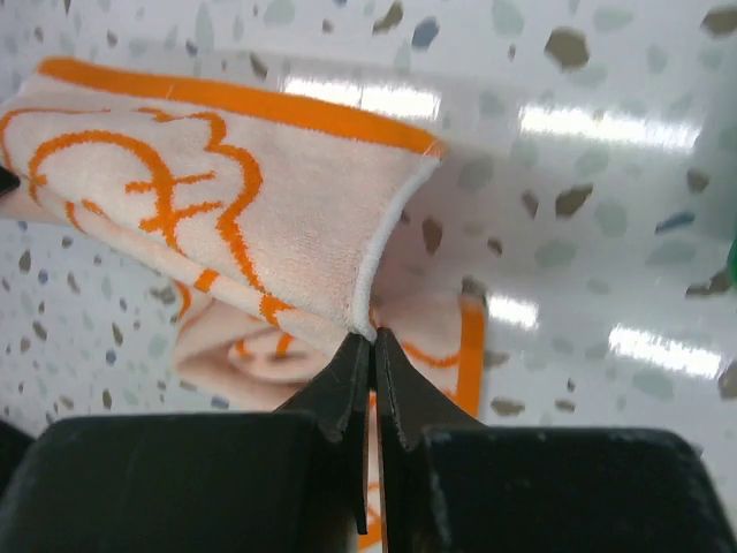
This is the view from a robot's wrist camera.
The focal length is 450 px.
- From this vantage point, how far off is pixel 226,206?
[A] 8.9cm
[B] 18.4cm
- B
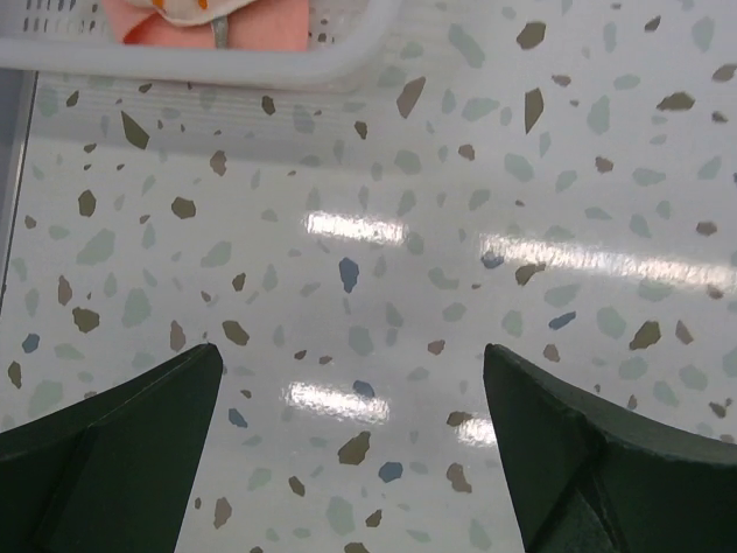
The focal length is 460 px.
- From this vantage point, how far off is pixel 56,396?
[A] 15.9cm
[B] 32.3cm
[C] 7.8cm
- B
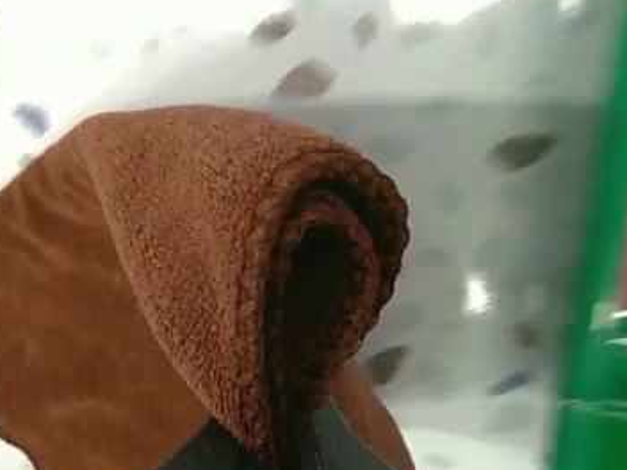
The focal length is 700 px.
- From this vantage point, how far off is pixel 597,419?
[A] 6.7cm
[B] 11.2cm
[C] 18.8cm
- C
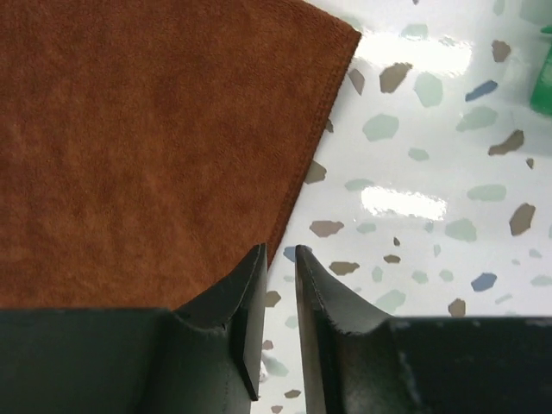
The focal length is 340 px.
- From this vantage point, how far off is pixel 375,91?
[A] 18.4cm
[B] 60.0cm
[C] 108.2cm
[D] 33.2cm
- A
